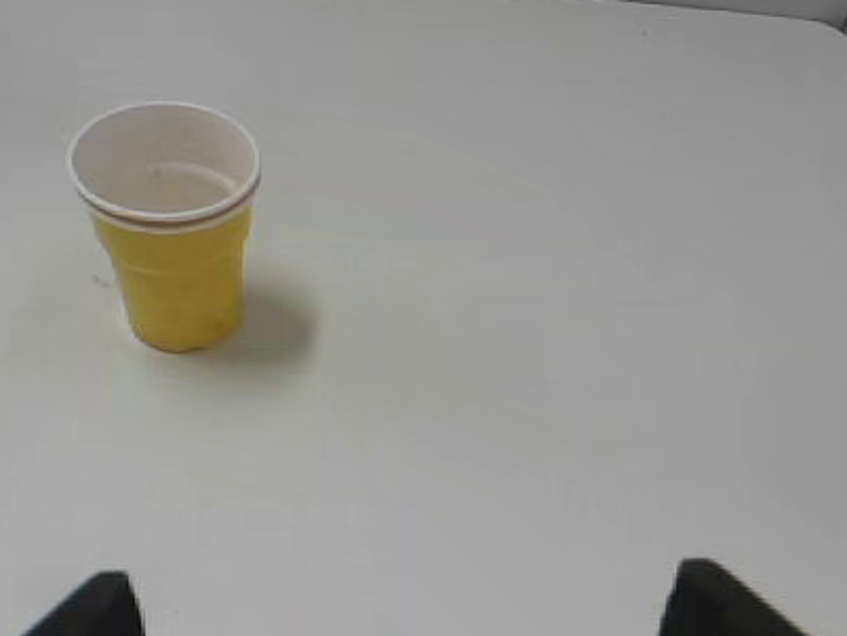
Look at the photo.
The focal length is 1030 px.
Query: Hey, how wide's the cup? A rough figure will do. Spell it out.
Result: six centimetres
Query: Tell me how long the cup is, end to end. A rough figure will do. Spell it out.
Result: nine centimetres
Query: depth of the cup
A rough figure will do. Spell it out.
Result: forty-two centimetres
